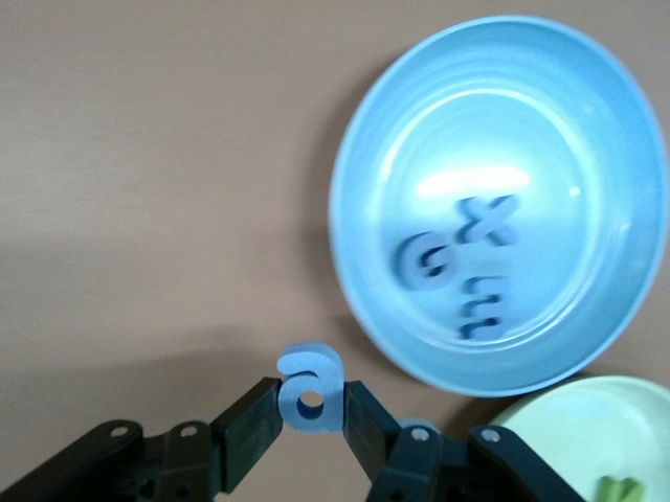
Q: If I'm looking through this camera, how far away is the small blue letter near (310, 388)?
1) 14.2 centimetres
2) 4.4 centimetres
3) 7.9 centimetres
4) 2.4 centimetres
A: 1)
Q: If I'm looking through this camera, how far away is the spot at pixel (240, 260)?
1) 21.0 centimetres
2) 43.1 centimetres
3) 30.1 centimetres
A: 1)
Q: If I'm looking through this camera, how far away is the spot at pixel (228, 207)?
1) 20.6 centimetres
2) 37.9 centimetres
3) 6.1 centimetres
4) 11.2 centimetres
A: 1)
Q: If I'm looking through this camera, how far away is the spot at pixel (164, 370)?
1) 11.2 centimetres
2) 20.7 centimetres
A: 2)
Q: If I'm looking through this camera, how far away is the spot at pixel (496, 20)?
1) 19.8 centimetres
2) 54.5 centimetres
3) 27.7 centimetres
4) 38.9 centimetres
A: 1)
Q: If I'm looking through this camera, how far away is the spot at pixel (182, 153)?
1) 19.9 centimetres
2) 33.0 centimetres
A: 1)
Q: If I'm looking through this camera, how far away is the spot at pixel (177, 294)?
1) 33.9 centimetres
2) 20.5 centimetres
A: 2)
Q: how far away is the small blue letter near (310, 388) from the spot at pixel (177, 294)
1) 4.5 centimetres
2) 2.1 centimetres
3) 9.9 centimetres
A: 3)
